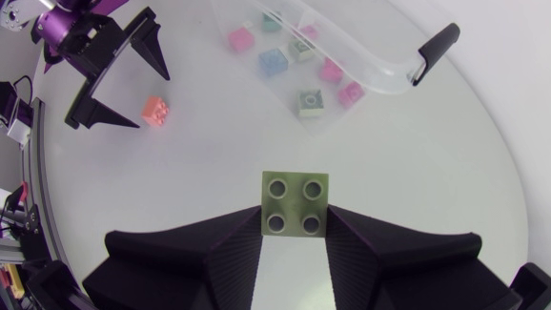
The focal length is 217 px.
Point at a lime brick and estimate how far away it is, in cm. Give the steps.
Position in the image: (296, 202)
Endpoints: (262, 203), (327, 205)
Apparent size = √((327 - 262)² + (205 - 203)²) = 65 px
Actual size ≈ 3.1 cm
Distance from the camera = focal length × actual size / apparent size = 217 × 3.1 / 65 = 10.3 cm
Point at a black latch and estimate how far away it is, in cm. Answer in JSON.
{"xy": [434, 44], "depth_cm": 11.9}
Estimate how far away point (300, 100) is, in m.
0.270
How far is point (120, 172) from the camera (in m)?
0.230
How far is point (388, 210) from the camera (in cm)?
26.5
